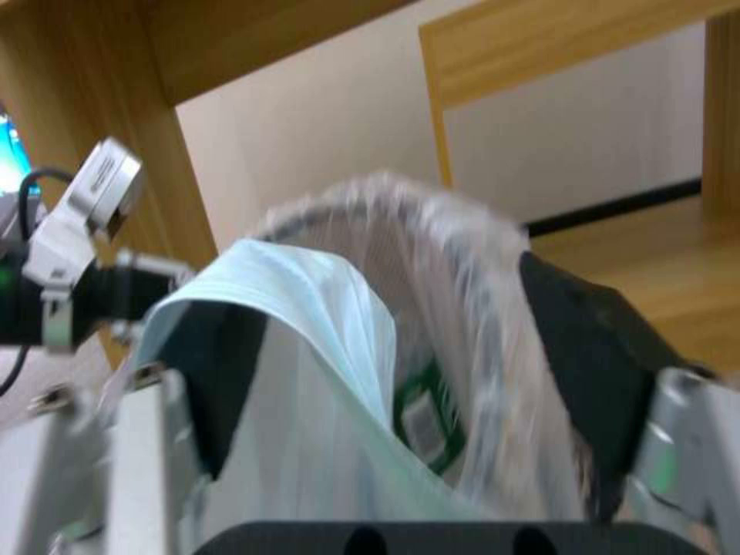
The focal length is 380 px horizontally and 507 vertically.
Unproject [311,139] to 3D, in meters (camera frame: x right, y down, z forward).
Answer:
(-0.189, -0.337, 1.210)

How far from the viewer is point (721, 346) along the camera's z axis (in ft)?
1.835

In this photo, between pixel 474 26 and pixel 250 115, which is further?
pixel 250 115

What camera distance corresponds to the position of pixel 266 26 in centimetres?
84.9

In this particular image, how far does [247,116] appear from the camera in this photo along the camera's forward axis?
1.225m

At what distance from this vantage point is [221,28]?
2.845 feet

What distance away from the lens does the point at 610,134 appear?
3.464 ft

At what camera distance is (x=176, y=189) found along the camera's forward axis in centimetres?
95.4

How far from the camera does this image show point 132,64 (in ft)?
2.829

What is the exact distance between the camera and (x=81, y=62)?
0.738 metres

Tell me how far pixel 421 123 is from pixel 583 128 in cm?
46.2

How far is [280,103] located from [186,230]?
0.440 meters

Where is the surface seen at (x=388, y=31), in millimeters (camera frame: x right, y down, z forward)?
(52, -538, 1081)

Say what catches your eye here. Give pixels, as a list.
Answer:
- pale blue tissue (308, 307)

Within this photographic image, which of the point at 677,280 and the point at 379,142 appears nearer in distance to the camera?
the point at 677,280

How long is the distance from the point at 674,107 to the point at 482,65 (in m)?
0.860

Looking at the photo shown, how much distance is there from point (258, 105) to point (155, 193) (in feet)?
1.471

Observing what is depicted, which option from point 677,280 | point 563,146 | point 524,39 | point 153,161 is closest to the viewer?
point 524,39
